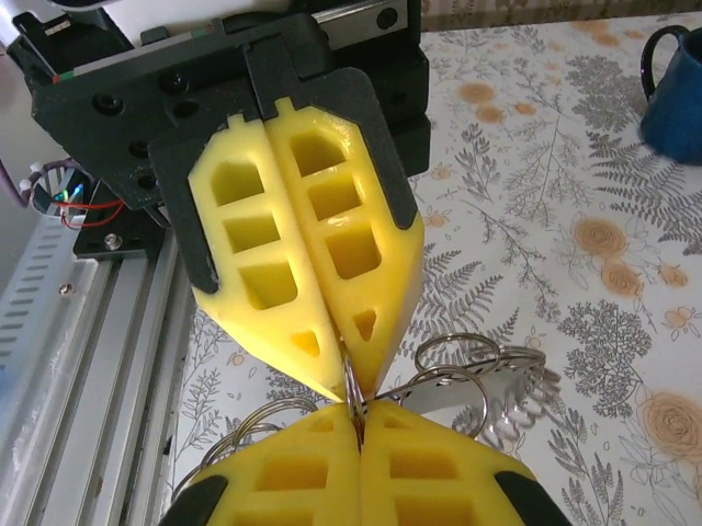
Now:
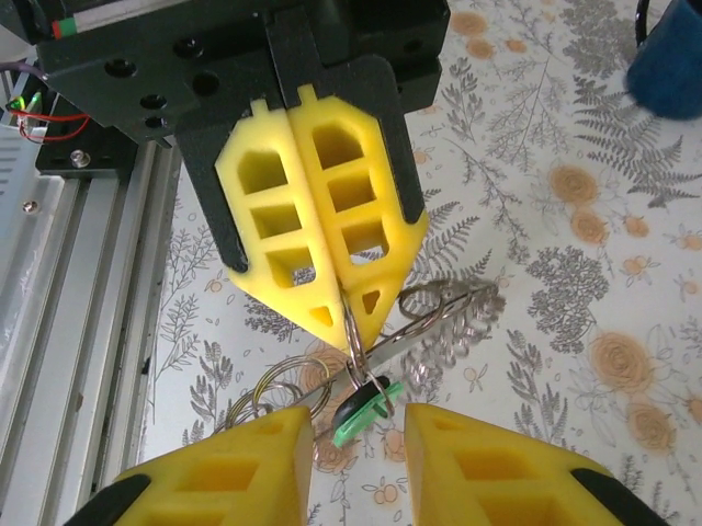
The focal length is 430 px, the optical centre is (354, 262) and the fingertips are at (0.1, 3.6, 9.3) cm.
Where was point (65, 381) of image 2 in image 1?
[86, 464]
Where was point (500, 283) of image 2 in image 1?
[531, 343]
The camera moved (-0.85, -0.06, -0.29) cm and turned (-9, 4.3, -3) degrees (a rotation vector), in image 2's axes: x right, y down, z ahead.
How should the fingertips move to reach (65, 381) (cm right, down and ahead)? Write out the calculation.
In image 1: (86, 464)
Lens distortion: small
With the camera's turn undone = (86, 464) rotated by (9, -4.3, 3) degrees = (48, 380)
Disparity in x = 48 - 65 = -17 px
Pixels from centre = 48 - 354 = -306 px
Depth = (focal length · move right - pixels from centre · move ahead) / disparity = (430 · (-0.85) - (-306) · (-0.29)) / (-17) = (-365.5 - 88.74) / (-17) = -454.24 / (-17) = 26.7 cm
Right of the camera ≈ -18.2 cm
Down from the camera ≈ 7.6 cm
Offset = (right, down, depth) - fingertips = (-18.2, 7.6, 26.7) - (0.1, 3.6, 9.3) = (-18.3, 4.0, 17.4) cm
Would the fingertips close on that exact spot? no
